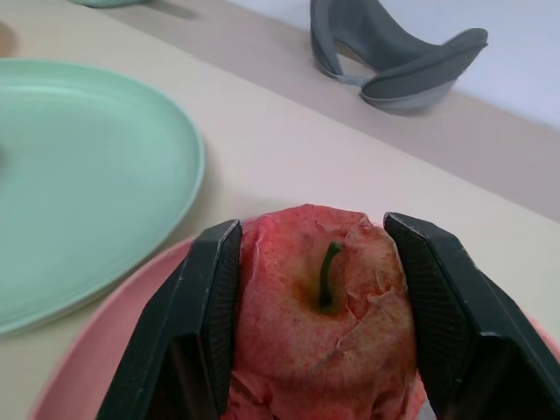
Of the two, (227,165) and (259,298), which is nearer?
(259,298)

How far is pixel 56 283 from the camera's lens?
135mm

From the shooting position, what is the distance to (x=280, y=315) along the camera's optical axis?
76 mm

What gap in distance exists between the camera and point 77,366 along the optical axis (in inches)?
4.32

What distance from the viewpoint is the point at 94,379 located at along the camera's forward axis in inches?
4.20

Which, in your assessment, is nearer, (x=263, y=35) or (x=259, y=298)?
(x=259, y=298)

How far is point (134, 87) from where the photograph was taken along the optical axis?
237 mm

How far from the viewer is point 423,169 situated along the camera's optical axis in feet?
0.871

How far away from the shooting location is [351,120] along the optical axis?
300 mm

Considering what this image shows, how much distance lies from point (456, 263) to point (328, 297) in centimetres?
3.0

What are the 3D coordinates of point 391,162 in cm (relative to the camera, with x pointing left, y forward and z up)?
(-8.8, 26.4, 3.6)

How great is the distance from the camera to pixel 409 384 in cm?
7.2

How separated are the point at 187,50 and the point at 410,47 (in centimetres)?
22.0

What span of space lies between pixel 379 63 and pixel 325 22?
0.078m

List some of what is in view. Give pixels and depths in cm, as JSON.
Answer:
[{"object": "pink-red apple", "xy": [323, 342], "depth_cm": 7.1}]

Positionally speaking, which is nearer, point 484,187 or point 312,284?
point 312,284

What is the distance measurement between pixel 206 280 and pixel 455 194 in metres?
0.234

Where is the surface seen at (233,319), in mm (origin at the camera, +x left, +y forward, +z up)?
(10, 78, -25)
